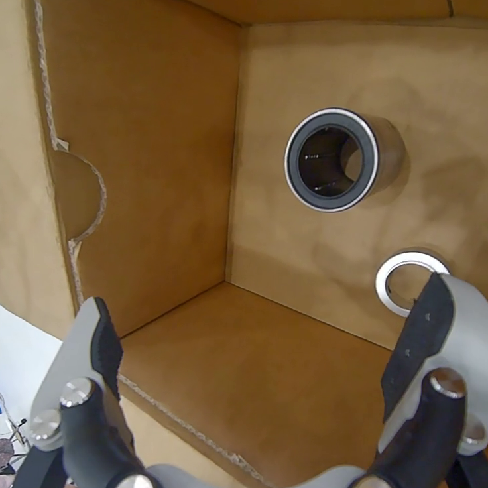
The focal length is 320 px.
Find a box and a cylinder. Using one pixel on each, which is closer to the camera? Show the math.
Box: at (164, 73), depth ≈ 19.2 cm
Cylinder: at (341, 156), depth ≈ 21.6 cm
Comparison: 19.2 < 21.6
Answer: box
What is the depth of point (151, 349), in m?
0.234
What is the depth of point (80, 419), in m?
0.074
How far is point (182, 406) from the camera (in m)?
0.194
